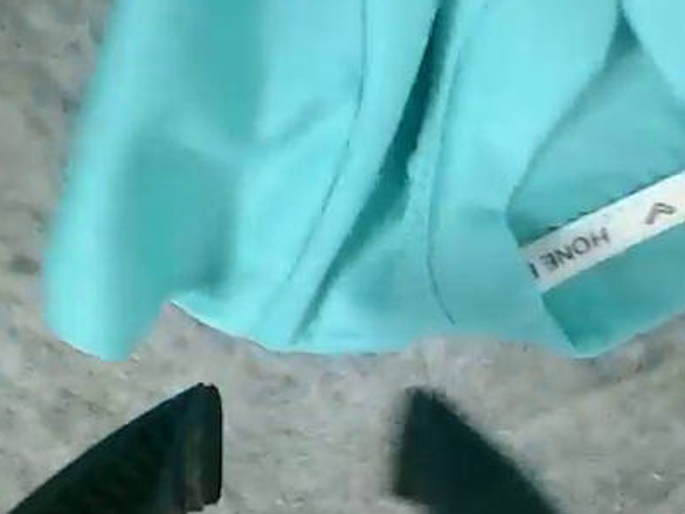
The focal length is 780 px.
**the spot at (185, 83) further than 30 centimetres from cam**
no

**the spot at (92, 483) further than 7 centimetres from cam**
yes

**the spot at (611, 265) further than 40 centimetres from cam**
no

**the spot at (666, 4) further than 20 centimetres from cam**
no

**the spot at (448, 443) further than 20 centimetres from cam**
no

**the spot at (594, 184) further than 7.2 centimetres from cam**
yes

